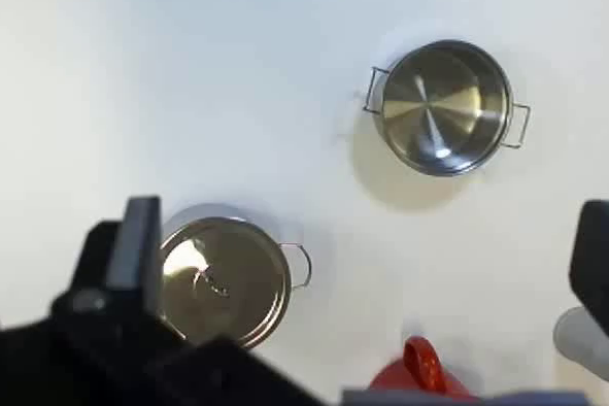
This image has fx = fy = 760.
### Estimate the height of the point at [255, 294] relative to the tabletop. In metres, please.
around 0.073 m

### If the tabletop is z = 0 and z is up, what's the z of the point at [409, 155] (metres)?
around 0.030 m

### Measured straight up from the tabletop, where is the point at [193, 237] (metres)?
around 0.066 m

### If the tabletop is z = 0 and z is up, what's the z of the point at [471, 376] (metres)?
around 0.000 m

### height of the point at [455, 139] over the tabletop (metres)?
around 0.023 m

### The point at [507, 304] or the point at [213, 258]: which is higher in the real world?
the point at [213, 258]

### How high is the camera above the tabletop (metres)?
around 0.563 m

